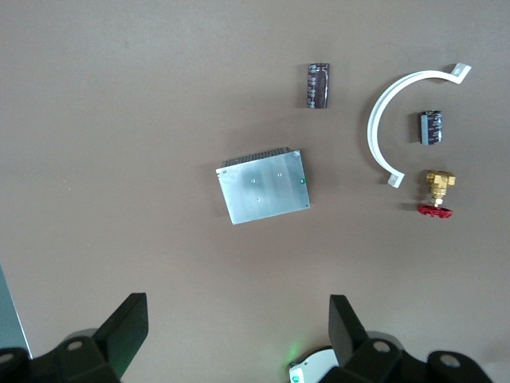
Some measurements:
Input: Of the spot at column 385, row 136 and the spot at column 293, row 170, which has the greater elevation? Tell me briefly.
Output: It's the spot at column 293, row 170.
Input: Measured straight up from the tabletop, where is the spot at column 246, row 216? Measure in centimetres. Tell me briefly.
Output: It's 3.9 centimetres up.
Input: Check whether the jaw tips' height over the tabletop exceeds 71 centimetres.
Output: no
